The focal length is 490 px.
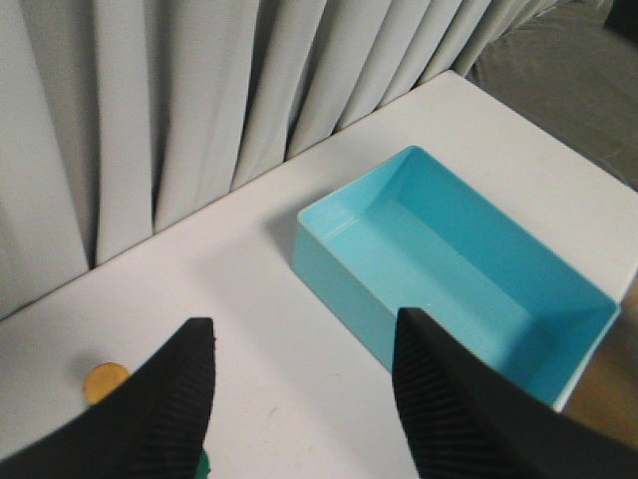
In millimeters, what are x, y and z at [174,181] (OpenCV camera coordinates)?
(-159, -40, 541)

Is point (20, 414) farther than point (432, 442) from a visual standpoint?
Yes

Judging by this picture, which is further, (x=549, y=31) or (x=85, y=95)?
(x=549, y=31)

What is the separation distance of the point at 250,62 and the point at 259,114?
0.091 metres

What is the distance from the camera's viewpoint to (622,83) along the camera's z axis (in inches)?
47.01

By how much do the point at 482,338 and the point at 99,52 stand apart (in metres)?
0.528

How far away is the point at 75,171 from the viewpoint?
0.440 m

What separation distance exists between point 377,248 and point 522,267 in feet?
0.619

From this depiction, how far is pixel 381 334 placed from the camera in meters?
0.536

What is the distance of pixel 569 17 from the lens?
136.9 centimetres

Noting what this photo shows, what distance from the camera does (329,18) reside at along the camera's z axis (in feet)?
1.921

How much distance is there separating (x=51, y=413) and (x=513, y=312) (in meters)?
0.551

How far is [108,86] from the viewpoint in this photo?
360 millimetres

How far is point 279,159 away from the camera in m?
0.719

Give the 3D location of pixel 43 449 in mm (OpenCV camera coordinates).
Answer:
(-37, 31, 66)

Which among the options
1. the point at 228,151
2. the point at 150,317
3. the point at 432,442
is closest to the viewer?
the point at 432,442

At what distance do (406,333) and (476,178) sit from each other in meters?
0.760

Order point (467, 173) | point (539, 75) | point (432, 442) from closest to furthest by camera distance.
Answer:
point (432, 442)
point (467, 173)
point (539, 75)

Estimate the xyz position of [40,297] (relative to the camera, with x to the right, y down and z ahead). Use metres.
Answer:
(-0.299, 0.086, 0.530)

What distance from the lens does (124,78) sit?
1.203 feet

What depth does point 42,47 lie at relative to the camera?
339 millimetres

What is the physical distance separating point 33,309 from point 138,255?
119mm

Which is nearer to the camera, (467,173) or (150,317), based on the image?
(150,317)
